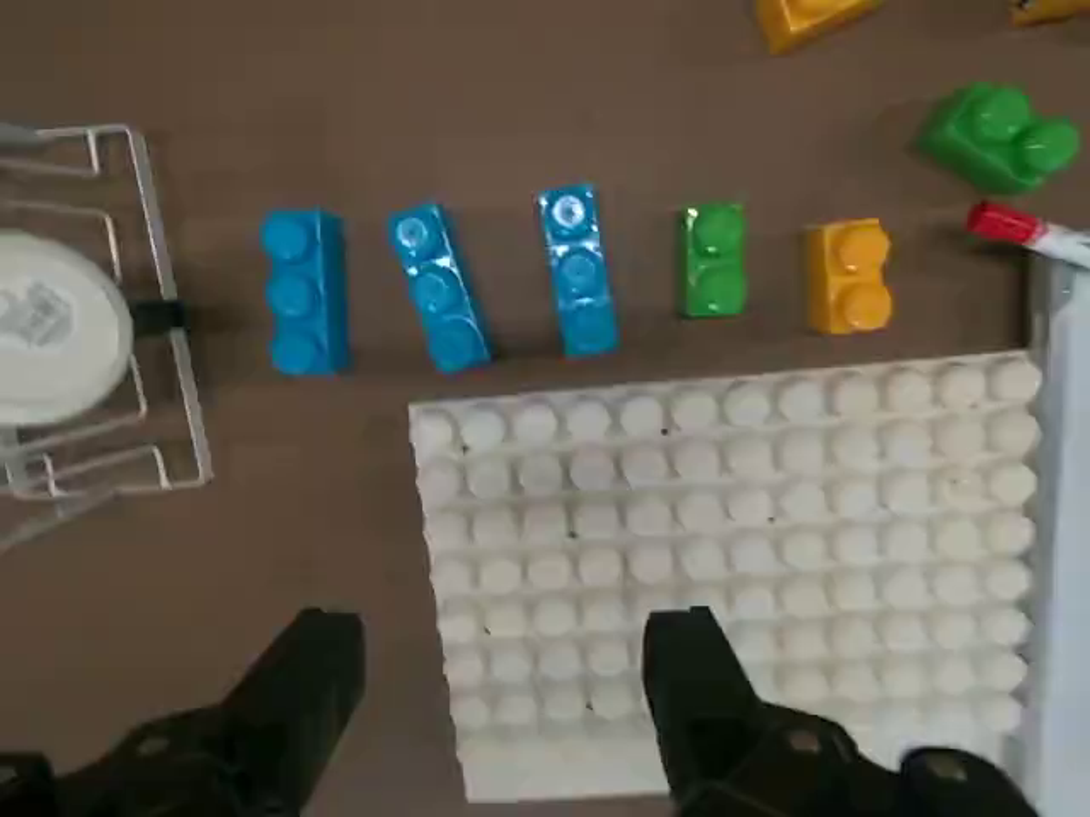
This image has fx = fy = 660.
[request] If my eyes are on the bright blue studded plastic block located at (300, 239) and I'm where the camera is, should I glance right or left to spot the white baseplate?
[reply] right
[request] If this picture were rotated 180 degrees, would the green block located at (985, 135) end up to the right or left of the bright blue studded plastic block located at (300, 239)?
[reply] left
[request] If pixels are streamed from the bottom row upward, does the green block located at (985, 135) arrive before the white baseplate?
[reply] no
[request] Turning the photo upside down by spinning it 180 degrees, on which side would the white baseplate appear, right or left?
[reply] left
